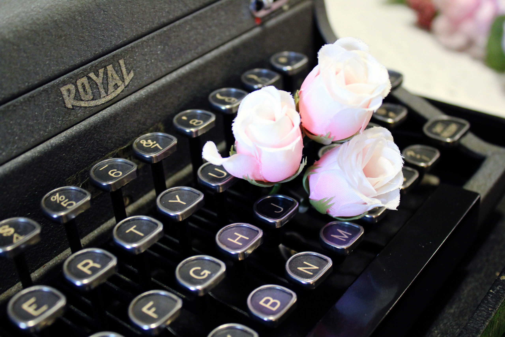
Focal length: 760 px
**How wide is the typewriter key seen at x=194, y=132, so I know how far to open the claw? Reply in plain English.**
Somewhere near 13 millimetres.

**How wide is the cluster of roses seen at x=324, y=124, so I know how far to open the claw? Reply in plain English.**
Somewhere near 58 millimetres.

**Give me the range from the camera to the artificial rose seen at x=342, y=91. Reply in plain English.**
About 227 millimetres from the camera.

